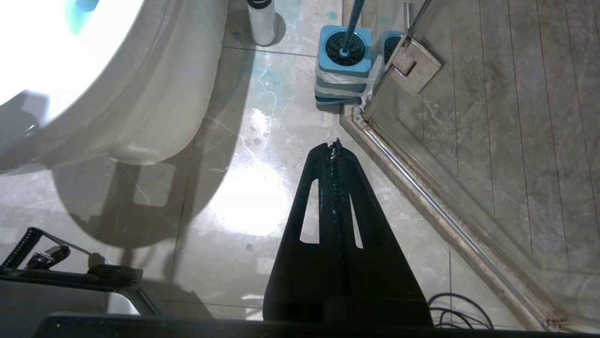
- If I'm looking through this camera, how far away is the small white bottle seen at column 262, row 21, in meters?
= 0.676
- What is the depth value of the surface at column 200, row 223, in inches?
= 25.7
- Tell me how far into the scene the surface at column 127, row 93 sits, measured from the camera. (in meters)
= 0.349
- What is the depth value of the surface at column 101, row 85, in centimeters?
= 30.0
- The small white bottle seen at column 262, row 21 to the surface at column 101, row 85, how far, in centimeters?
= 46.7
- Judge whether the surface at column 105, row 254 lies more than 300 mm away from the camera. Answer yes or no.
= yes
